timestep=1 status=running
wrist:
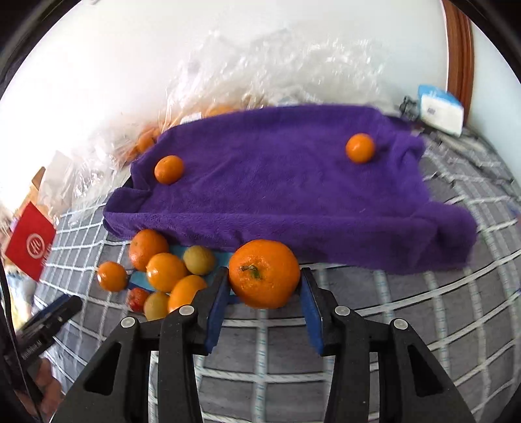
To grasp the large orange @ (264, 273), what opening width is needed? 39 mm
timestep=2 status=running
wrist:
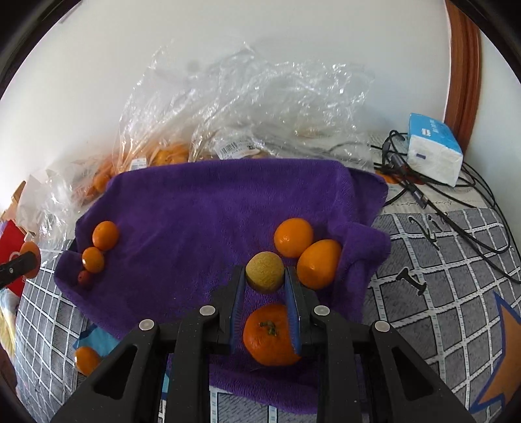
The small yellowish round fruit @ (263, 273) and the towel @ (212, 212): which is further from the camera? the towel
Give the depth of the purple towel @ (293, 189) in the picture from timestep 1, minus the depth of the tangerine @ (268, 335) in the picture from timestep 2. 88 mm
